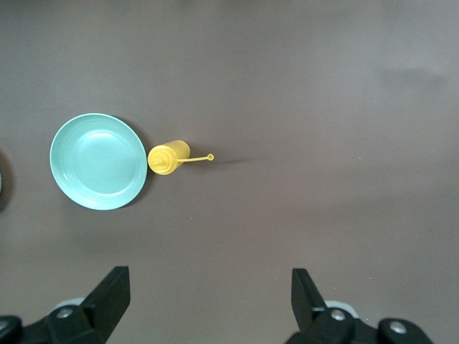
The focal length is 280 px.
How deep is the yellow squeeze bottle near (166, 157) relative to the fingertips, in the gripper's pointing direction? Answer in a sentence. The approach-axis offset between the TCP and the yellow squeeze bottle near (166, 157) is 10.8 in.
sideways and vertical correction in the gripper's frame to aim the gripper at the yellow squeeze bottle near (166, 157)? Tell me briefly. Move 3.4 in left and 2.1 in up.
